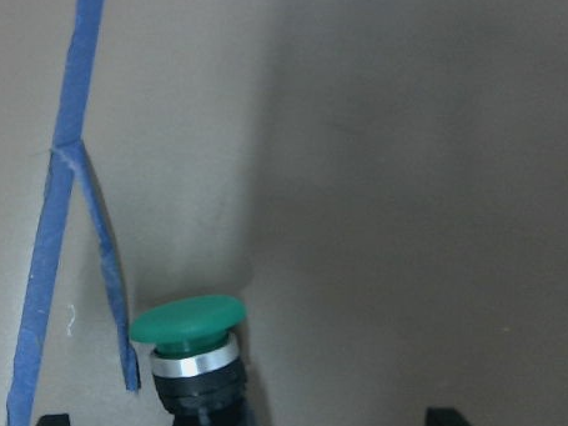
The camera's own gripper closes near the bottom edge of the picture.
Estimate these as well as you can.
- Determine if the green button located at column 190, row 326 is positioned left of the end effector. Answer in JSON.
- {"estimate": true}
- What depth would a depth sensor at the camera report for the green button located at column 190, row 326? I need it in meters. Roughly is fine. Answer in JSON.
- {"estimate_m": 0.17}
